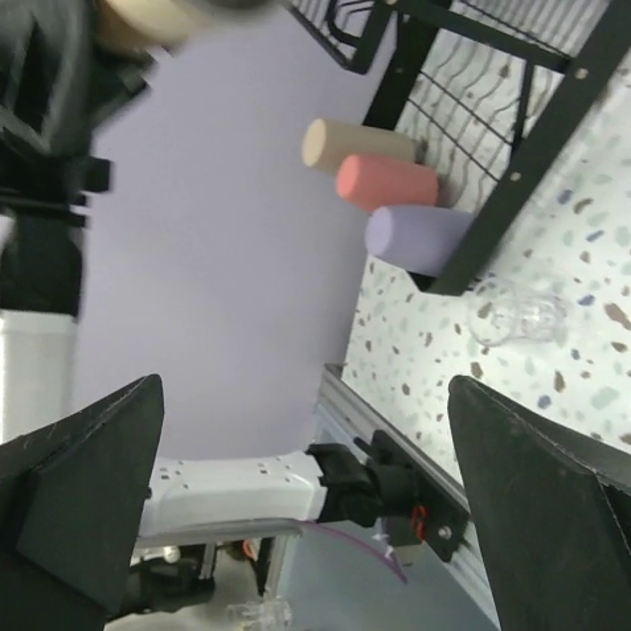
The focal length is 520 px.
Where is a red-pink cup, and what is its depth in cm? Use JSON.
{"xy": [392, 181], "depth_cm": 60.2}
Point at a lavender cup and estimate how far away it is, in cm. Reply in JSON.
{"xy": [421, 233], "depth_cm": 52.7}
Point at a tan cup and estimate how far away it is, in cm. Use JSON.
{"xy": [359, 143], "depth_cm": 64.4}
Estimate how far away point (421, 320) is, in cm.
67.9
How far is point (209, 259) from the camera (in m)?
0.772
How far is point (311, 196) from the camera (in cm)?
80.0
